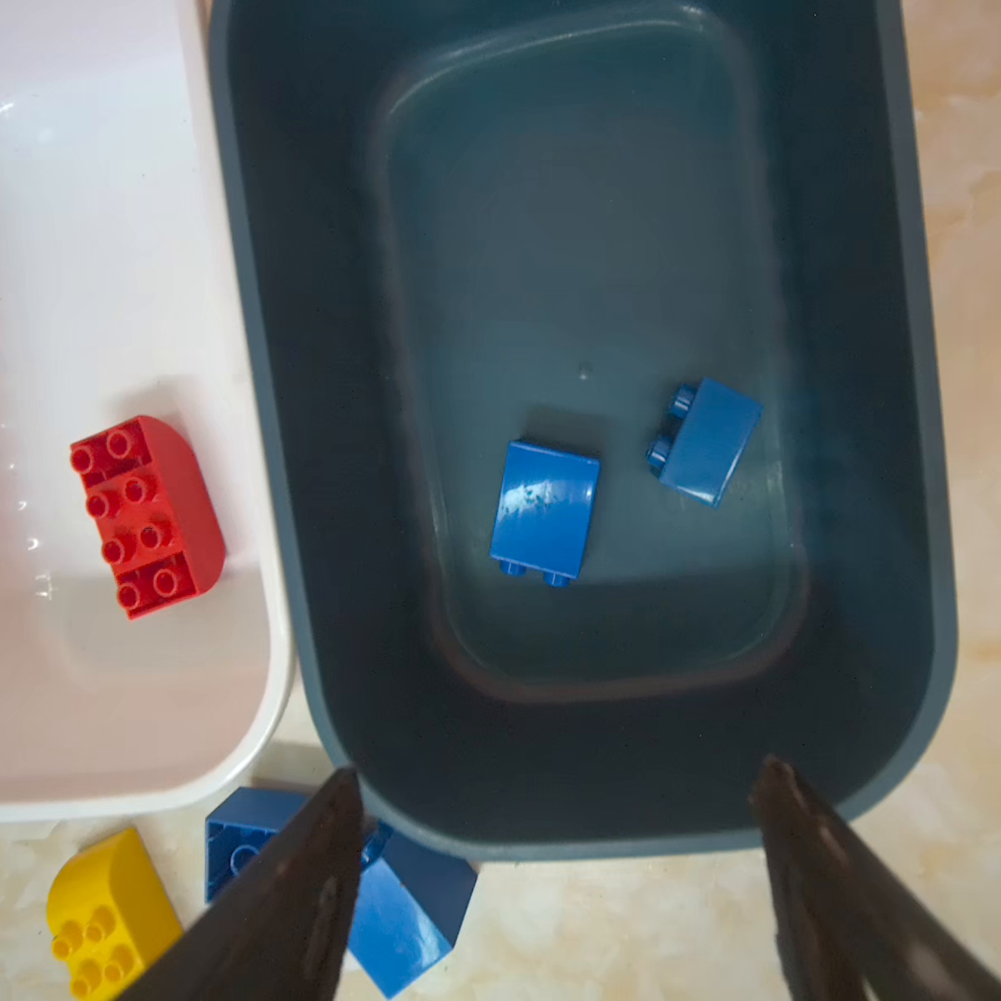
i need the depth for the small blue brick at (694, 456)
16.4 centimeters
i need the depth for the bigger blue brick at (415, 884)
19.3 centimeters
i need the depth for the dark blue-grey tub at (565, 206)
19.5 centimeters
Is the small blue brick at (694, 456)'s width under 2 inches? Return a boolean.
true
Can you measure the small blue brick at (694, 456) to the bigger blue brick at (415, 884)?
16.6 centimeters
